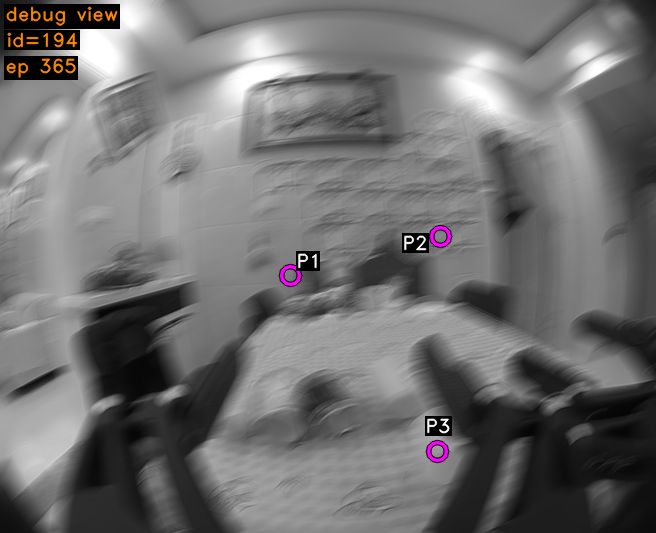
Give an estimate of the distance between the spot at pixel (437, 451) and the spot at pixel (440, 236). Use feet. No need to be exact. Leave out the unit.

5

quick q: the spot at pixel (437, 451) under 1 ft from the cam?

yes

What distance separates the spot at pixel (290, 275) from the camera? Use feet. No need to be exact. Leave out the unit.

5

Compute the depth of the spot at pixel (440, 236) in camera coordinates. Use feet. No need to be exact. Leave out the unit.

5

